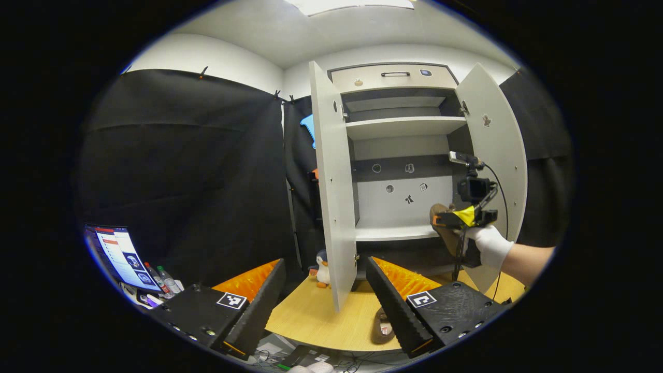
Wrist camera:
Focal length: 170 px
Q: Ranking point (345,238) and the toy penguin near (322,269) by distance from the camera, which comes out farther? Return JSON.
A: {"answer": "toy penguin near (322,269)"}
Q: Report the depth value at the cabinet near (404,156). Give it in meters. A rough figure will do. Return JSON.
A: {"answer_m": 0.72}
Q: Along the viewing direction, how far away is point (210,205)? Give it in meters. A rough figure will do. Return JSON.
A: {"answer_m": 0.66}
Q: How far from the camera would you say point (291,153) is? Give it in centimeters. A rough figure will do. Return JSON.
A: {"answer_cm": 117}
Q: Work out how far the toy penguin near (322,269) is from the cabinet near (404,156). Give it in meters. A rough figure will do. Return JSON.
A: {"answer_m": 0.74}
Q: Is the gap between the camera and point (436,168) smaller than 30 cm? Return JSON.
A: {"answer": false}
